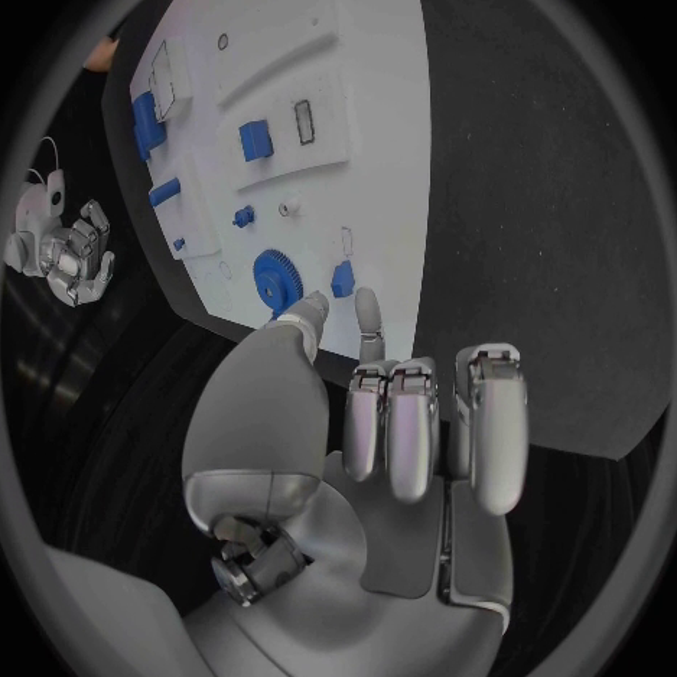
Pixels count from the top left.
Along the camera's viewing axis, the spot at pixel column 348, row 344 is 8.3 in out.
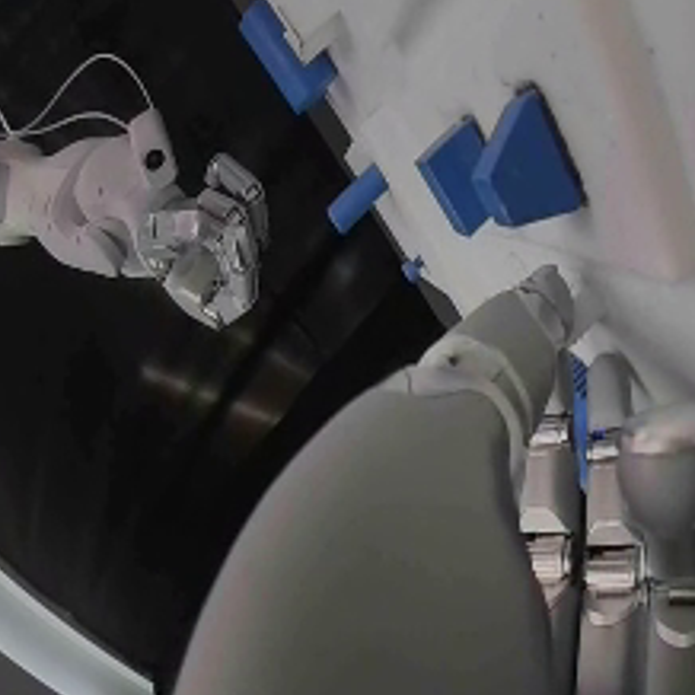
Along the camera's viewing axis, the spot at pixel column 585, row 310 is 4.4 in out.
